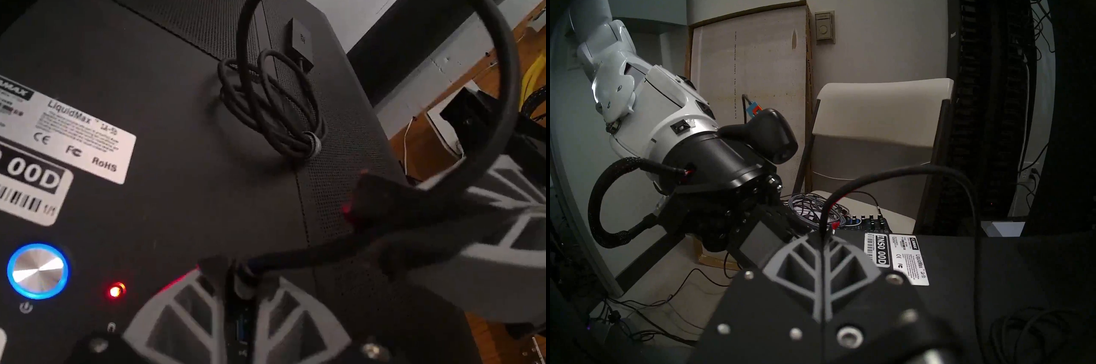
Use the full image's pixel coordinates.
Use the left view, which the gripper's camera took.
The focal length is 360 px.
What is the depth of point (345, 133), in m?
0.32
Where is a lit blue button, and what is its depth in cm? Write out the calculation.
Location: (38, 270)
Edges: (9, 262), (67, 281)
Size in the image = √((67 − 9)² + (281 − 262)²) = 61 px
Physical size ≈ 1.8 cm
Depth = focal length × physical size ÷ size in the image = 360 × 1.8 ÷ 61 = 10.6 cm
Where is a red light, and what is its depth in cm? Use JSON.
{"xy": [116, 292], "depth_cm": 11.3}
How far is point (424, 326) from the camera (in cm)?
20.4
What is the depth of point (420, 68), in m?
1.59
